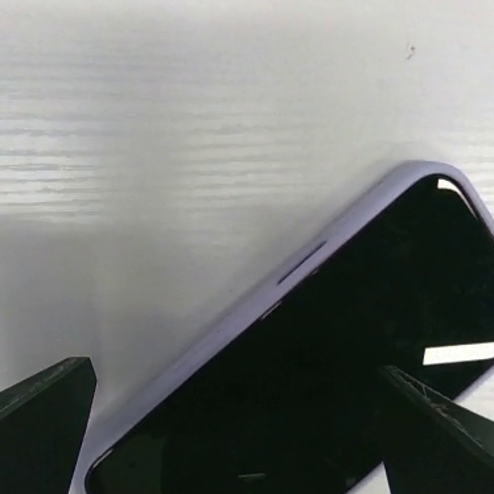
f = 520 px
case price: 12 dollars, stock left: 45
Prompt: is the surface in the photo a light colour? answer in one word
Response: yes

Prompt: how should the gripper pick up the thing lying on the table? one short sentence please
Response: grip it gently by its side edges and avoid pressing on the screen.

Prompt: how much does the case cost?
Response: 12 dollars

Prompt: What is the distance between the camera and the phone at x=316, y=387 in cm? Digits only.
Response: 16.2

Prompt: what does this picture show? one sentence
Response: a phone with a dark screen in a light purple case lies on a pale surface, with two dark gripper fingers at the bottom of the view.

